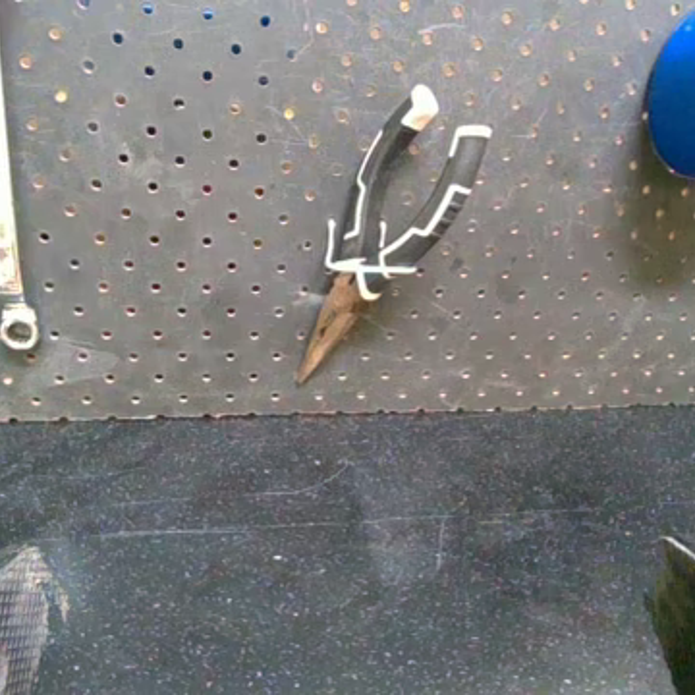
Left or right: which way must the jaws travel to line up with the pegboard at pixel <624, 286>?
right
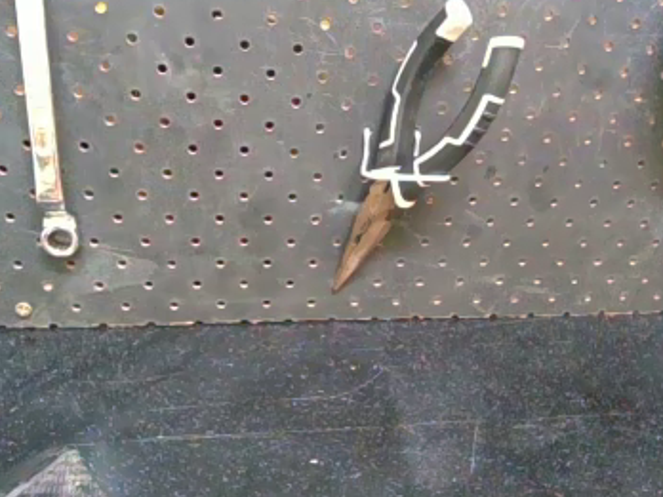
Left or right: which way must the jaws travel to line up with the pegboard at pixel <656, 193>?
right
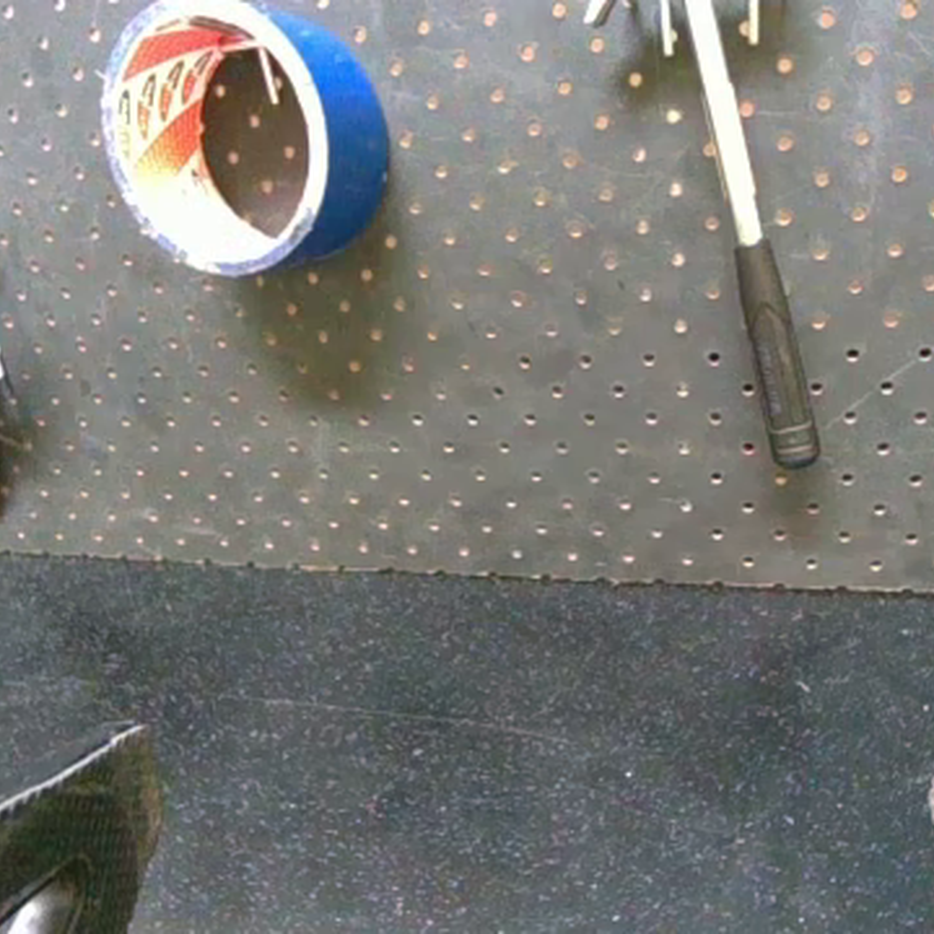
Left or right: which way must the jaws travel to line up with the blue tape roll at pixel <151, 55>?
left
